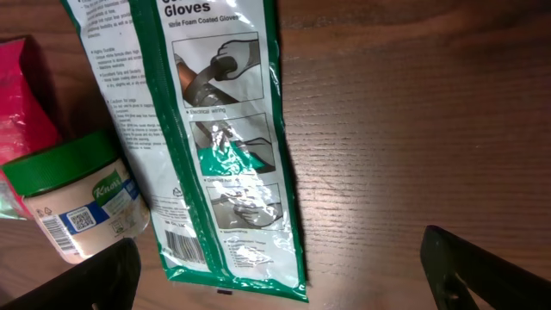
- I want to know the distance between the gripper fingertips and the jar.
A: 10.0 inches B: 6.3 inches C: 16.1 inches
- B
